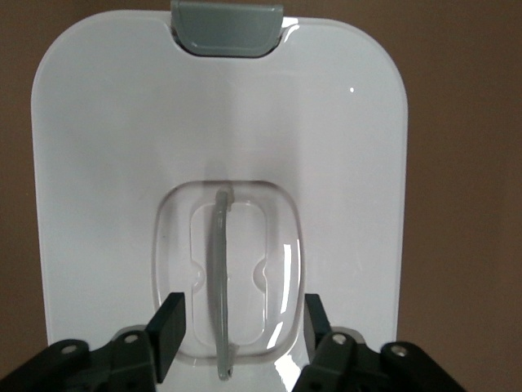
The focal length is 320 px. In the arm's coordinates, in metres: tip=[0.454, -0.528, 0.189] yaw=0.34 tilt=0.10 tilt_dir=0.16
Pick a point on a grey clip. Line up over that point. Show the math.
Grey clip: at (209, 28)
Spot straight below the gripper: (241, 288)
Gap right in the picture ≈ -0.015 m
Gap up in the picture ≈ 0.158 m
Picture right, in the arm's axes = (cos(yaw), sin(yaw)) = (cos(0.34), sin(0.34)) = (0.943, 0.333)
Picture up, in the arm's axes = (-sin(yaw), cos(yaw)) = (-0.333, 0.943)
Move = gap right · picture right + gap up · picture up = -0.015 · (0.943, 0.333) + 0.158 · (-0.333, 0.943) = (-0.067, 0.144) m
New position = tip + move = (0.454, -0.528) + (-0.067, 0.144) = (0.387, -0.384) m
Distance to move = √((-0.067)² + 0.144²) = 0.159 m
Lined up before the move (within 0.02 m)? 0.159 ≥ 0.02, so no
